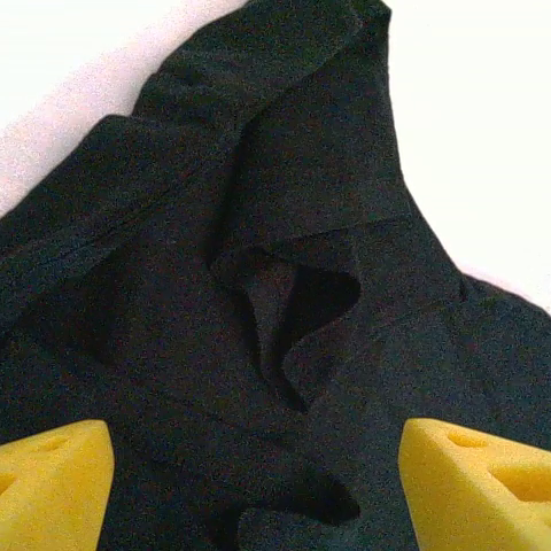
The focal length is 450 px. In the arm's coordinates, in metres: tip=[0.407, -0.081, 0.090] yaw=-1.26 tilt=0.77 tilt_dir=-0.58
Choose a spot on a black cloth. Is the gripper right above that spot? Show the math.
Black cloth: at (226, 284)
Spot straight below the gripper: (134, 385)
Offset right in the image ≈ 0.034 m
Offset up in the image ≈ 0.033 m
Image right, in the arm's axes = (cos(yaw), sin(yaw)) = (cos(-1.26), sin(-1.26)) = (0.306, -0.952)
Image up, in the arm's axes = (-sin(yaw), cos(yaw)) = (0.952, 0.306)
Move = offset right × image right + offset up × image up = 0.034 × (0.306, -0.952) + 0.033 × (0.952, 0.306) = (0.042, -0.022) m
New position = tip + move = (0.407, -0.081) + (0.042, -0.022) = (0.449, -0.103) m
Length of the move = √(0.042² + (-0.022)²) = 0.047 m
Lined up (within 0.02 m)? 0.047 ≥ 0.02, so no
